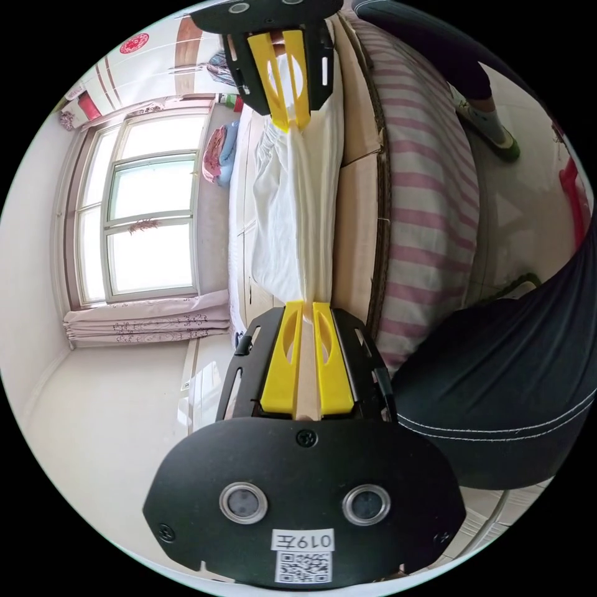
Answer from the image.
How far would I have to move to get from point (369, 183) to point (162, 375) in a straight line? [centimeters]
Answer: The distance is about 275.3 centimeters.
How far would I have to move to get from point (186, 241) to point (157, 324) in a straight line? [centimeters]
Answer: The distance is about 156.6 centimeters.
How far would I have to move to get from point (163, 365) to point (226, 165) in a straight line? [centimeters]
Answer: The distance is about 290.9 centimeters.
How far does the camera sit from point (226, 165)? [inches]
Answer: It's roughly 70.5 inches from the lens.
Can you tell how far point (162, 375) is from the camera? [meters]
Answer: Depth: 1.790 meters.
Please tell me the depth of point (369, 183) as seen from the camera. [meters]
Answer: It's roughly 0.160 meters from the lens.
